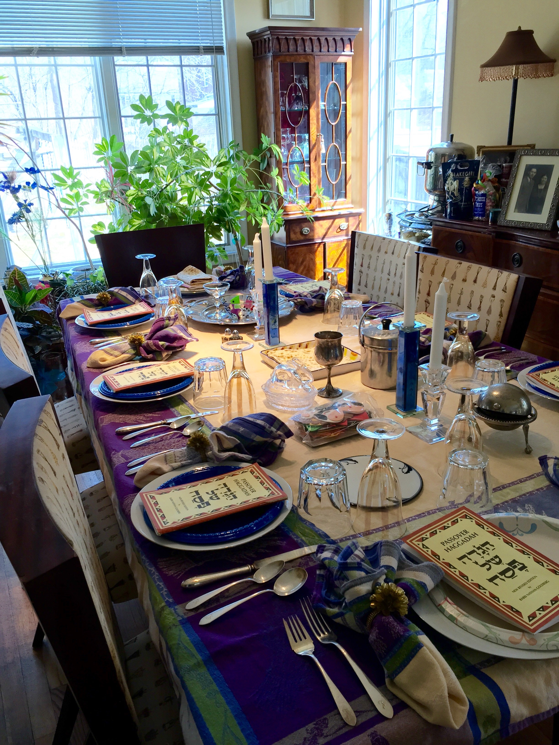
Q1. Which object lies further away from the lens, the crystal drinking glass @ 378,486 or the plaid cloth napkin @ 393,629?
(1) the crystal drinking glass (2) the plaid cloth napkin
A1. (1)

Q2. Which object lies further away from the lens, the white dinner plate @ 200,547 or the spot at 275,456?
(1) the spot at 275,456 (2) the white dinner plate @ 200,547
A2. (1)

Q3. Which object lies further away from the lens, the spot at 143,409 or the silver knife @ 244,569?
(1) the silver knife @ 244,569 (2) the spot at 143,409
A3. (2)

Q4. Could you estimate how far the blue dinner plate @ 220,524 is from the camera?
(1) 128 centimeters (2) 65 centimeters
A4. (1)

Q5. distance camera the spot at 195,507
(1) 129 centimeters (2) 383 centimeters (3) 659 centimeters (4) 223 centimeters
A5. (1)

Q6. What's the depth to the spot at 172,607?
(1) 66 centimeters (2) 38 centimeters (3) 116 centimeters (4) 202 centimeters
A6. (3)

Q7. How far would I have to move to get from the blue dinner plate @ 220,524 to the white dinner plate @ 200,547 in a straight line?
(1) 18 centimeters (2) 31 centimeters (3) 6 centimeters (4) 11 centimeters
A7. (3)

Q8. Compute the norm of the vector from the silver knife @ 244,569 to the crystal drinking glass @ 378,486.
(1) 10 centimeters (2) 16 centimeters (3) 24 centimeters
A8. (3)

